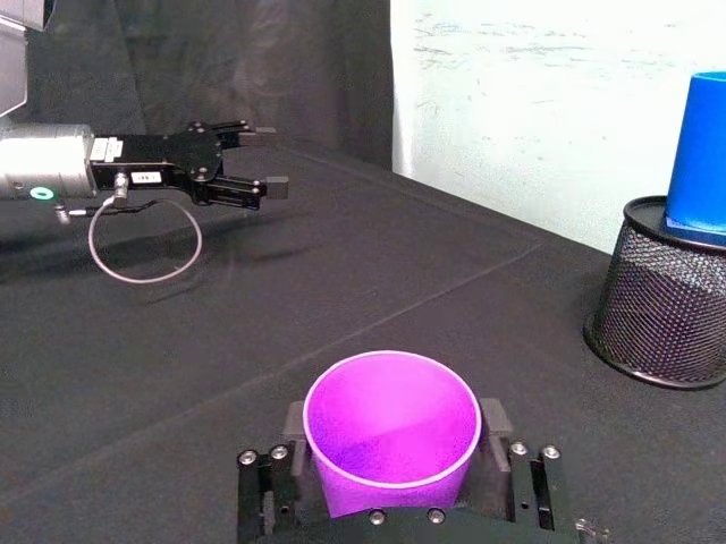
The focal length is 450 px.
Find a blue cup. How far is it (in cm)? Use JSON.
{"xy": [697, 193], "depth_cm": 25.7}
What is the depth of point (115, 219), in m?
0.528
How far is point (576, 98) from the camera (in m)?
0.684
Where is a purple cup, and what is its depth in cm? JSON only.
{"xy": [391, 419], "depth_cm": 17.4}
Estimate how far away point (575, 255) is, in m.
0.436
